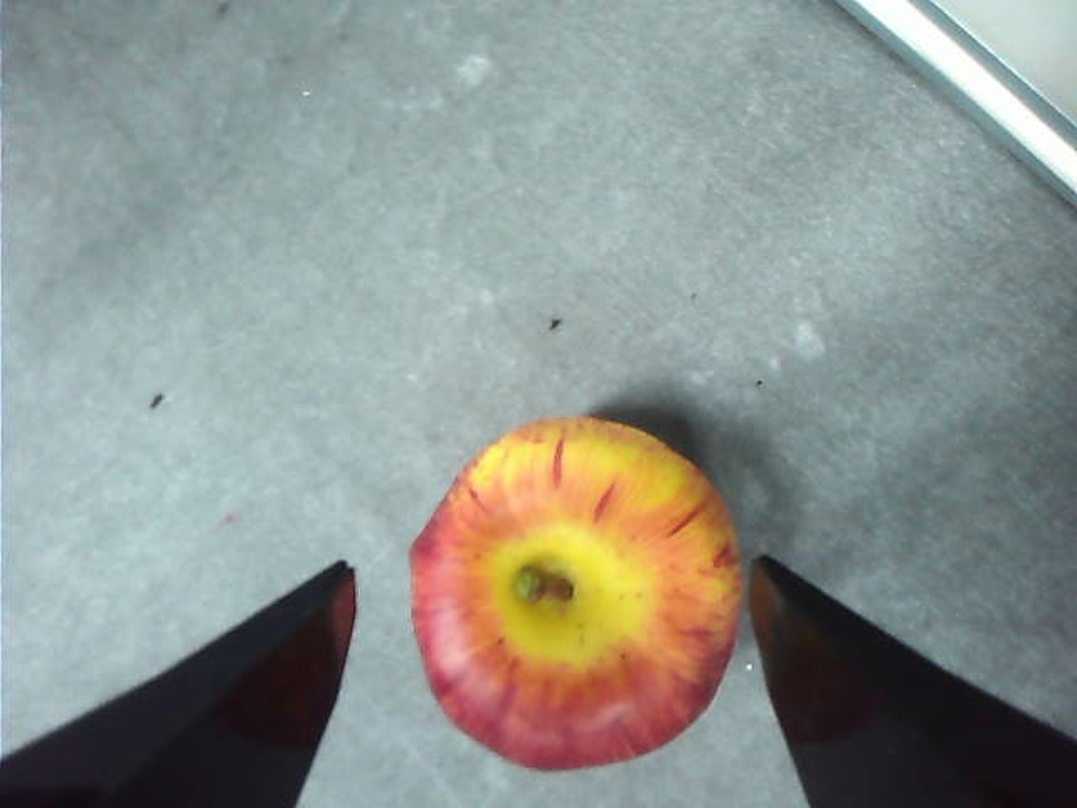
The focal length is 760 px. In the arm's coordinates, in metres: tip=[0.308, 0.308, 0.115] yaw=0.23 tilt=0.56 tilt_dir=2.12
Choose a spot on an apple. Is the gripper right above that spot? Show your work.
Apple: at (576, 590)
Going straight down, the gripper lands at: (576, 575)
Error right in the picture ~ 0.000 m
Error up in the picture ~ -0.002 m
Picture right, in the arm's axes = (cos(yaw), sin(yaw)) = (cos(0.23), sin(0.23)) = (0.974, 0.228)
Picture up, in the arm's axes = (-sin(yaw), cos(yaw)) = (-0.228, 0.974)
Move = error right * picture right + error up * picture up = 0.000 * (0.974, 0.228) + (-0.002) * (-0.228, 0.974) = (0.000, -0.002) m
New position = tip + move = (0.308, 0.308) + (0.000, -0.002) = (0.308, 0.306) m
Length of the move = sqrt(0.000**2 + (-0.002)**2) = 0.002 m
Lined up (within 0.02 m)? 0.002 < 0.02, so yes
